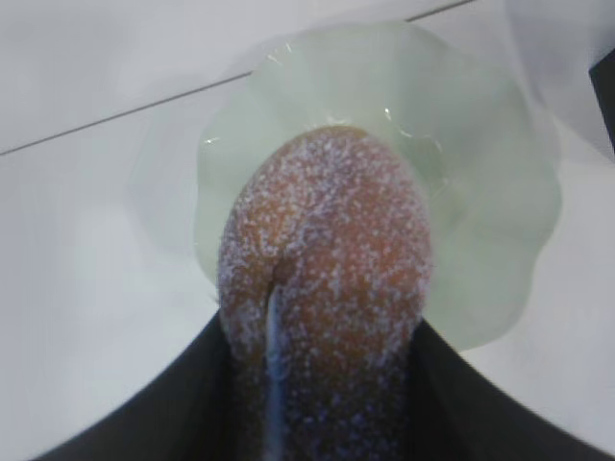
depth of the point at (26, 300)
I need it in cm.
37.4
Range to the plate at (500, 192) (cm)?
29.5
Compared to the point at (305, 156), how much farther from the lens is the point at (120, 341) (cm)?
25.2
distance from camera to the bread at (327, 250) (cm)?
9.0
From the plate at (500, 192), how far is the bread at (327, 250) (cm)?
23.6
